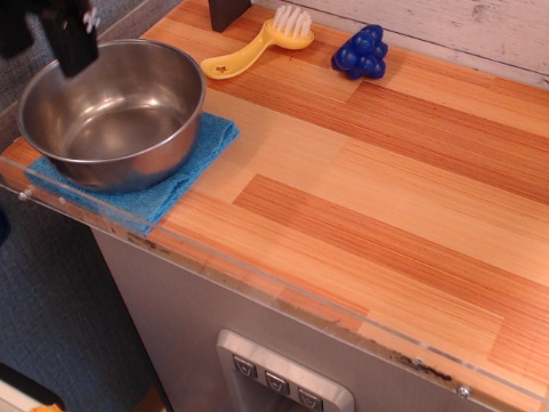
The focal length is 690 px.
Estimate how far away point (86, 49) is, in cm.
43.6
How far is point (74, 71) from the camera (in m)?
0.427
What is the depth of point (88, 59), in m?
0.440
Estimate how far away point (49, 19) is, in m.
0.398
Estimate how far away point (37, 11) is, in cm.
41.5
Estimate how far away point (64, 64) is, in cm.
42.2
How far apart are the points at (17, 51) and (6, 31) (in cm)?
1.7
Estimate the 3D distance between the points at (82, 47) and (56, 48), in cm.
2.1
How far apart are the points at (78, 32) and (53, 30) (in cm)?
1.5
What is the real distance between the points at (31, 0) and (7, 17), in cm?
4.1
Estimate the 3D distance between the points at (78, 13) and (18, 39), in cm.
8.1
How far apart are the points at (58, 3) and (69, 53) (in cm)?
3.0
